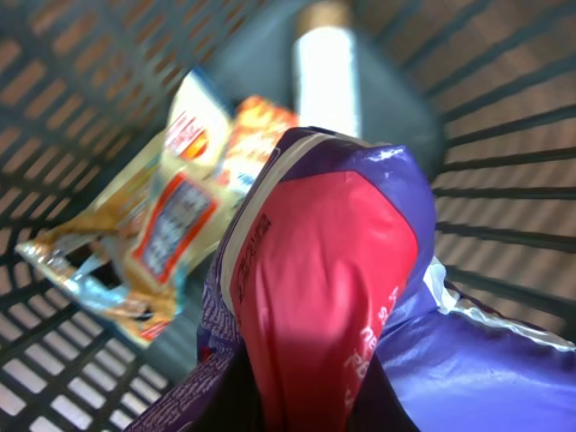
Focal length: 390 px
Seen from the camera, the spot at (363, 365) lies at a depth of 6.7 cm.
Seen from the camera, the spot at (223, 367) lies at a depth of 7.4 cm.
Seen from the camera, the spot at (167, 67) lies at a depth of 29.0 cm.
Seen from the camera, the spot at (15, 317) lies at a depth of 26.1 cm.
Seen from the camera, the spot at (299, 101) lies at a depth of 34.4 cm.
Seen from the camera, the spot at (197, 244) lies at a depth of 30.9 cm.
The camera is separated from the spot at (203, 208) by 31.4 cm.
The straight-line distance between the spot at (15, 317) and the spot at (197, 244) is 13.0 cm.
